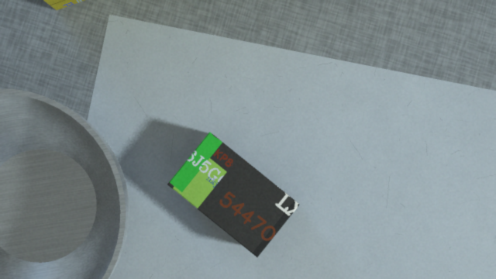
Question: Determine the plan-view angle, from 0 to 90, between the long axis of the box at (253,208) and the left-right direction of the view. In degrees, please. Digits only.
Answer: 39

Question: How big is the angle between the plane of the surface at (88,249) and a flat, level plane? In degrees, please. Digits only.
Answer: 44

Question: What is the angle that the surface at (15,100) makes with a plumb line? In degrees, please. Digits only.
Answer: 12

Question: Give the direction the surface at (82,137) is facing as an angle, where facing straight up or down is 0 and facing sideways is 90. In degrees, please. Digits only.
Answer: 56

